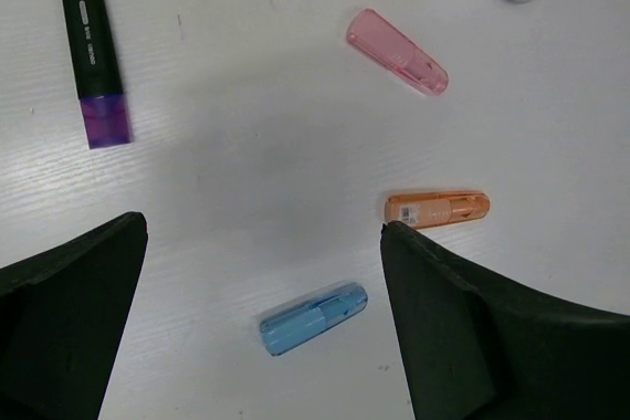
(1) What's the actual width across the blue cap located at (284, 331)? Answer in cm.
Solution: I'd estimate 2.7 centimetres.
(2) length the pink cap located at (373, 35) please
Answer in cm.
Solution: My estimate is 8.6 centimetres.
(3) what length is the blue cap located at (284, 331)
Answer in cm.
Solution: Maybe 8.4 centimetres.
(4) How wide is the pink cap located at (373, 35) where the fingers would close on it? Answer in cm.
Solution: About 2.5 centimetres, judging by the image.
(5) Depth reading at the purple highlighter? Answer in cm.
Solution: Roughly 26.9 centimetres.
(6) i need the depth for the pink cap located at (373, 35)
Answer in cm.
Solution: Approximately 30.3 centimetres.
